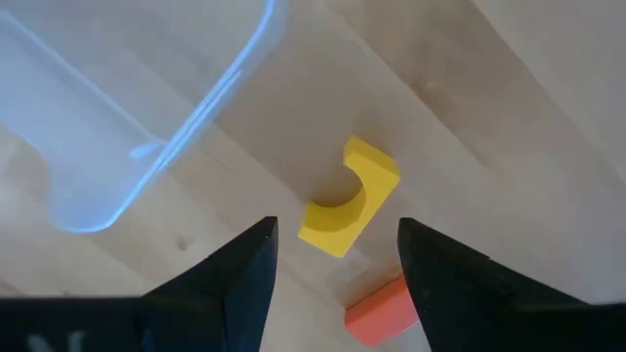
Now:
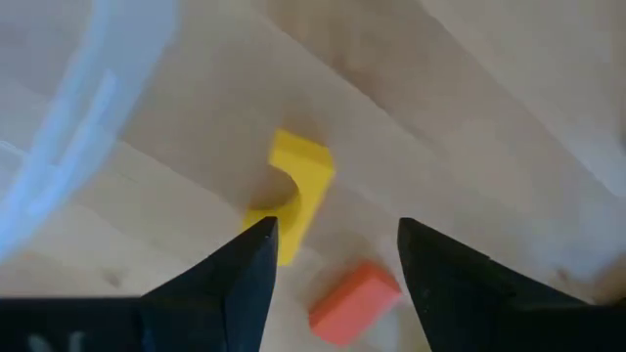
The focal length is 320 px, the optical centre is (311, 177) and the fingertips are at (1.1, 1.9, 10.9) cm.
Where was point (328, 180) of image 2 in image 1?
[394, 186]
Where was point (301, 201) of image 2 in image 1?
[365, 202]
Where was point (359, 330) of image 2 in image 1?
[391, 337]
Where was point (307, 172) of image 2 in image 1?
[375, 176]
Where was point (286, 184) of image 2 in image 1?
[354, 184]
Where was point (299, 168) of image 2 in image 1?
[369, 172]
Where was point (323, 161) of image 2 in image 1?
[390, 169]
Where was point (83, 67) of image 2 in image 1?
[202, 60]
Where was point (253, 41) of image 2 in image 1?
[342, 53]
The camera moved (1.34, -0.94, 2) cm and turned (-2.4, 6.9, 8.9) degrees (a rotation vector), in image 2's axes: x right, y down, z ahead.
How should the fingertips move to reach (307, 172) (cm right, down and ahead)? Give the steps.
Same point in image 1: (375, 176)
Lens distortion: small
Corrected for the turn = (375, 176) rotated by (2.4, -6.9, -8.9) degrees = (334, 156)
Parallax in x = 334 - 307 = 27 px
Pixels from centre = 334 - 311 = 23 px
Depth = (focal length × move right - pixels from centre × move ahead) / parallax = (320 × 1.34 - 23 × 2) / 27 = (428.8 - 46) / 27 = 382.8 / 27 = 14.2 cm
Right of the camera = (x - centre x) × depth / focal length = (307 - 311) × 14.2 / 320 = -0.2 cm
Down from the camera = (y - centre y) × depth / focal length = (172 - 177) × 14.2 / 320 = -0.2 cm
From the fingertips = (right, down, depth) - fingertips = (-0.2, -0.2, 14.2) - (1.1, 1.9, 10.9) = (-1.3, -2.1, 3.3) cm
Between the fingers? no
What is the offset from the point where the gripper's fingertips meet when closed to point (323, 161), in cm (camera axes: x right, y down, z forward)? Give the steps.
Same point in image 1: (390, 169)
Lens distortion: small
Corrected for the turn = (390, 169) rotated by (2.4, -6.9, -8.9) degrees = (347, 147)
Parallax in x = 347 - 323 = 24 px
Pixels from centre = 347 - 311 = 36 px
Depth = (focal length × move right - pixels from centre × move ahead) / parallax = (320 × 1.34 - 36 × 2) / 24 = (428.8 - 72) / 24 = 356.8 / 24 = 14.9 cm
Right of the camera = (x - centre x) × depth / focal length = (323 - 311) × 14.9 / 320 = 0.6 cm
Down from the camera = (y - centre y) × depth / focal length = (161 - 177) × 14.9 / 320 = -0.7 cm
From the fingertips = (right, down, depth) - fingertips = (0.6, -0.7, 14.9) - (1.1, 1.9, 10.9) = (-0.5, -2.6, 4.0) cm
Between the fingers? no
